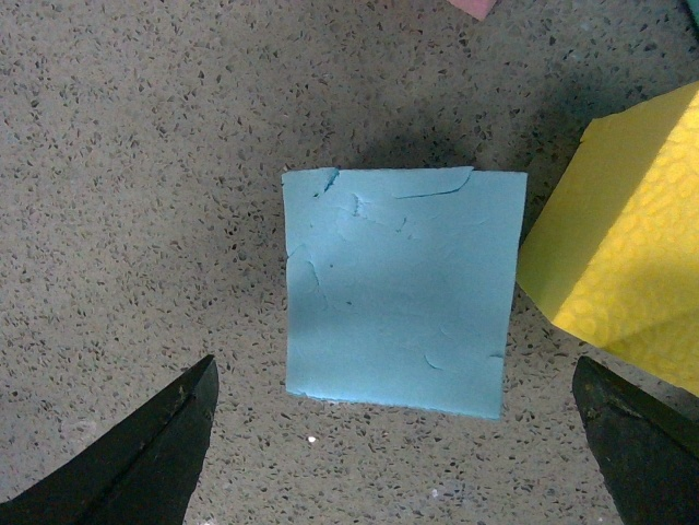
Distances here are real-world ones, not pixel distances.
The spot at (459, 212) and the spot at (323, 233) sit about 3.1 centimetres from each other.
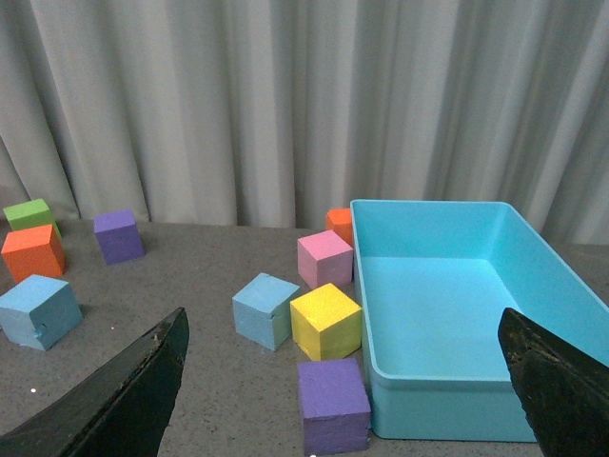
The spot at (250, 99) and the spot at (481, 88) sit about 38.4 centimetres from each other.
